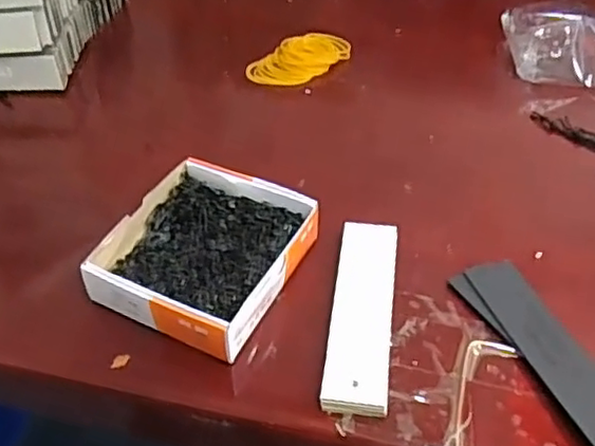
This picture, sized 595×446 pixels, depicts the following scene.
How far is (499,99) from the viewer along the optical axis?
0.549m

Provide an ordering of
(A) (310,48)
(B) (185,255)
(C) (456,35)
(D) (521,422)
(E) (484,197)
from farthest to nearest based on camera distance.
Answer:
1. (C) (456,35)
2. (A) (310,48)
3. (E) (484,197)
4. (B) (185,255)
5. (D) (521,422)

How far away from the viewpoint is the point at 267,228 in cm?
40.1

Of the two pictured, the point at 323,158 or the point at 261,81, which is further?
the point at 261,81

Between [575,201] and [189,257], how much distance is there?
0.260 metres

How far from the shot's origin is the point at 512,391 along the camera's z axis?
34.8 centimetres

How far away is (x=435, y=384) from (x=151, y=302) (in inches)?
6.12

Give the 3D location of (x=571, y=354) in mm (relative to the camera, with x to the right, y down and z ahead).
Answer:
(143, 69, 358)

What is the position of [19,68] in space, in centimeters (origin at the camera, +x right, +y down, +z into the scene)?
(-22.7, -12.7, 52.7)

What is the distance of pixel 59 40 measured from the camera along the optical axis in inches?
20.97

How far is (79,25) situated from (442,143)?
33.4 cm

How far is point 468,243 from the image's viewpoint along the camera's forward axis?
0.422 m

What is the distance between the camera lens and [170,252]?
39.8 cm

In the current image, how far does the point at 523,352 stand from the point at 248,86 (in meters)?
0.312

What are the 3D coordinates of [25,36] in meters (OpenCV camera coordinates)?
(-0.213, -0.146, 0.504)

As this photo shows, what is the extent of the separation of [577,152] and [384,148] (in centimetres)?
13.9

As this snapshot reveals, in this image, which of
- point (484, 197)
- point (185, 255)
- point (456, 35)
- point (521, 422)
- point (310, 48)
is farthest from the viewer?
point (456, 35)

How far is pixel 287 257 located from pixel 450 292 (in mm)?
98

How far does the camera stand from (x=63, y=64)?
545 millimetres

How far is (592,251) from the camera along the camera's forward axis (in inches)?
16.41

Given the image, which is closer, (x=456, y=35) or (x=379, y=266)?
(x=379, y=266)

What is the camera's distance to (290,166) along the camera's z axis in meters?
0.480

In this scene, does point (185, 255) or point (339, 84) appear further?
point (339, 84)
